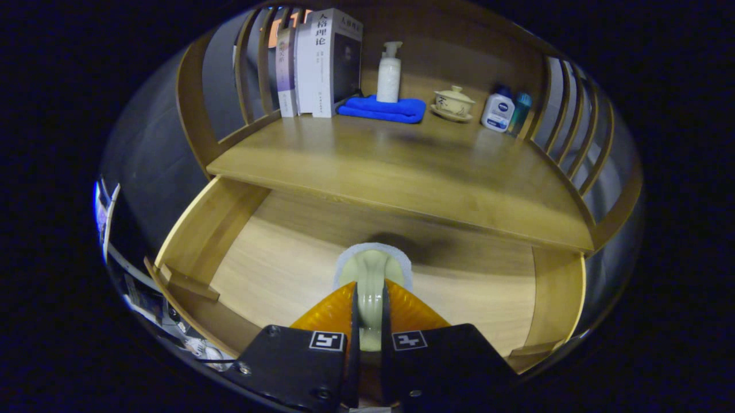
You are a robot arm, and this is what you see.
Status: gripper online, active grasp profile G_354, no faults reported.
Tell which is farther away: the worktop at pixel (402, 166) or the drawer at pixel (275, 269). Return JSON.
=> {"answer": "drawer"}
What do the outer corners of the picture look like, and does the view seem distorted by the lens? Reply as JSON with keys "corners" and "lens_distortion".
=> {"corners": "dark", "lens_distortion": true}
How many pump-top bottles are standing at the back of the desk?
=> Just one
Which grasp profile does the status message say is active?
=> The active grasp profile is G_354.
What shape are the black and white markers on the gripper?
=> Roughly square
